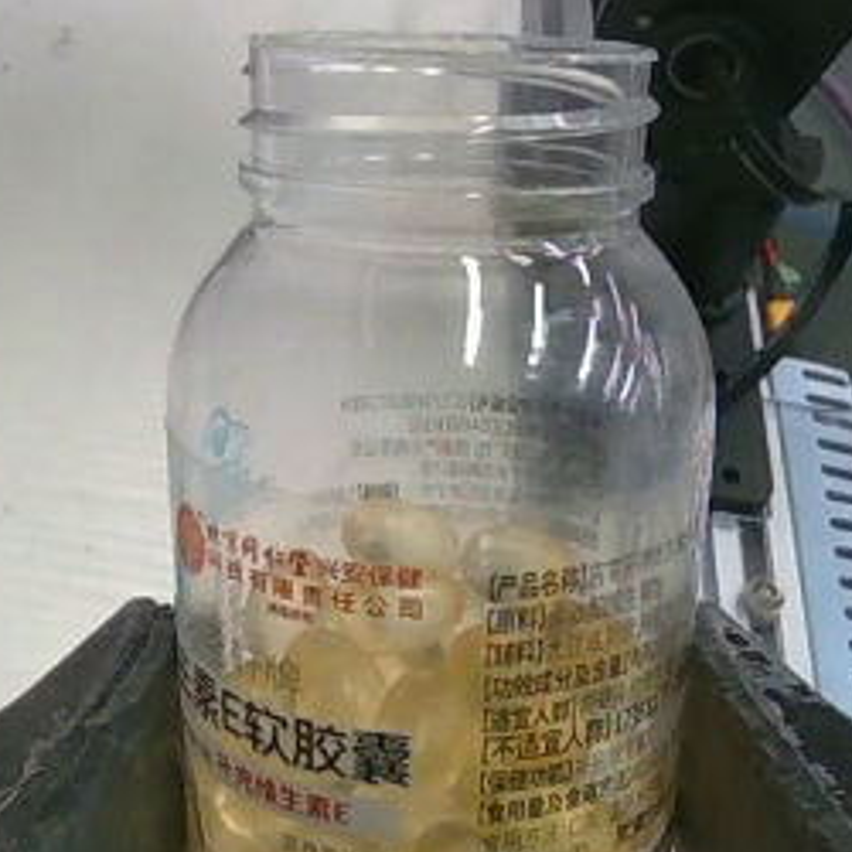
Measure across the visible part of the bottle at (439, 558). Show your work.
Real size ~ 4.6 cm
Endpoints: (178, 558), (696, 558)
Apparent size = 696 - 178 = 518 px
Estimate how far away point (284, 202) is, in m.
0.104
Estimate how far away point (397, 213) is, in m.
0.101
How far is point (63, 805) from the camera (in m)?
0.089
